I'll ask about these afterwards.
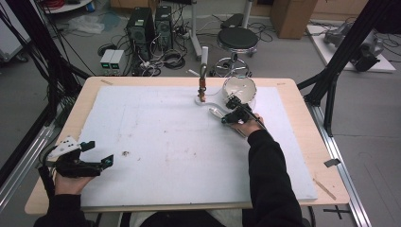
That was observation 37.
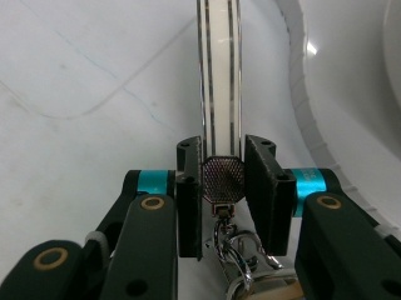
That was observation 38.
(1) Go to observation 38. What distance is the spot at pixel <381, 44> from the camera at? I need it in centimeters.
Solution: around 11.7 centimeters
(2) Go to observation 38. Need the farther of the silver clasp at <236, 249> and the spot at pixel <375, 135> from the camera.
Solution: the spot at pixel <375, 135>
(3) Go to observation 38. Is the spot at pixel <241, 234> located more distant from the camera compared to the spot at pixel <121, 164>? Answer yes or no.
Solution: no
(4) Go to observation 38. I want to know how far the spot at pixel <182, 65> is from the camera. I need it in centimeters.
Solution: around 13.1 centimeters
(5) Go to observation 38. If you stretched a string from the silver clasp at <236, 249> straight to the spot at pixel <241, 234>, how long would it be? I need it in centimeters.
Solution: around 0.5 centimeters
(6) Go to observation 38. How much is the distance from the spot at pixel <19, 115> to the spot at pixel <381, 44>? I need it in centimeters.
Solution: around 16.5 centimeters
